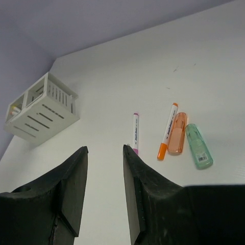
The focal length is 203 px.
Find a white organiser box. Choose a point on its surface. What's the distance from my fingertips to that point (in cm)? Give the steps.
Where the fingertips would meet: at (105, 150), depth: about 14.9 cm
White organiser box: at (45, 120), depth: about 58.8 cm
Forward = object depth - fingertip depth = 58.8 - 14.9 = 43.9 cm
Right of the fingertips: about -19.1 cm
Down from the fingertips: about -3.0 cm
Total distance = sqrt(forward^2 + right^2 + down^2) = sqrt(43.9^2 + (-19.1)^2 + (-3.0)^2) = 48.0 cm
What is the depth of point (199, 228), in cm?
2.9
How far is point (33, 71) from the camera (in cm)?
89.3
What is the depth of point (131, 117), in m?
0.478
